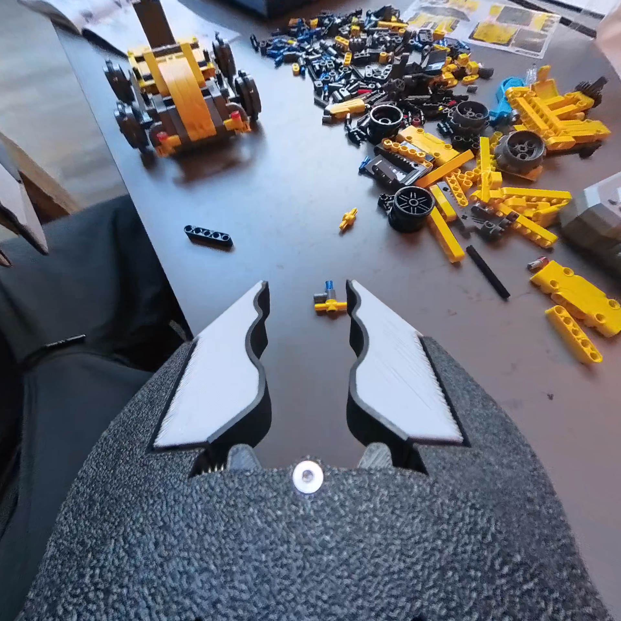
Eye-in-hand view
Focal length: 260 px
What's the depth of pixel (157, 236) in this frame (cm)? Leave out the unit.
=> 21.5
What distance is there between pixel (474, 228) and pixel (157, 103) (cm)? Leave out the unit.
=> 28.6
Is the distance from the camera to pixel (157, 103) smaller than the distance from the camera to pixel (55, 309)? (Y/N)
=> Y
Checking: how far is pixel (474, 228) from my camera right now (cm)? Leave out the unit.
=> 21.0
How far back from the lens is pixel (123, 202) (cm)? Leave out the unit.
=> 40.1
Give me the range from the camera to pixel (423, 281). Use cm. Leave out the unit.
=> 19.3
